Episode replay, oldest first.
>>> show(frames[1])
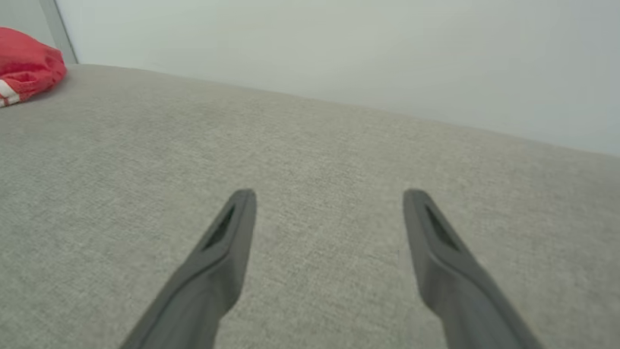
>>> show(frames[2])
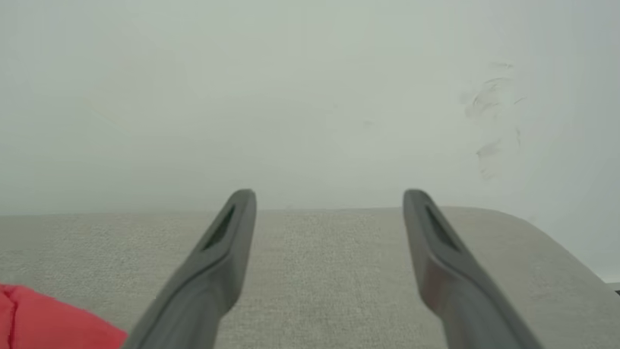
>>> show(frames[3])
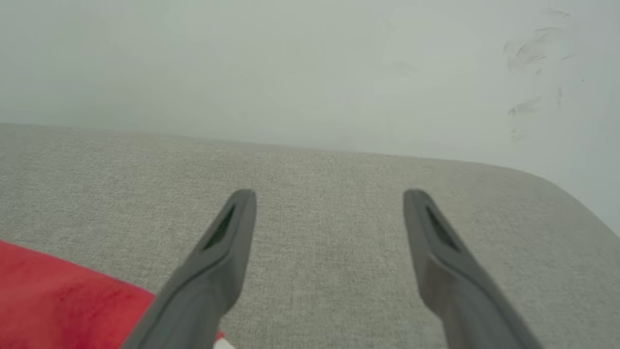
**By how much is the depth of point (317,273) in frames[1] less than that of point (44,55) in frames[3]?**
384 millimetres.

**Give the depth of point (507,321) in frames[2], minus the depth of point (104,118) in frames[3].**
-529 millimetres.

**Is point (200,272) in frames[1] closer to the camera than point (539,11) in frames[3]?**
Yes.

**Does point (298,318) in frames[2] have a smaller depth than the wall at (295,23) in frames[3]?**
Yes.

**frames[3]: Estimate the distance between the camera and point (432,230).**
88 millimetres.

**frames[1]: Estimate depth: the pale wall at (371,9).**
479 millimetres.

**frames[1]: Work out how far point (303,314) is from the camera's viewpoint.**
150 millimetres.

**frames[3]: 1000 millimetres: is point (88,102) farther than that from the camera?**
No.

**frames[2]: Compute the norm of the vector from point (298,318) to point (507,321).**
248 millimetres.

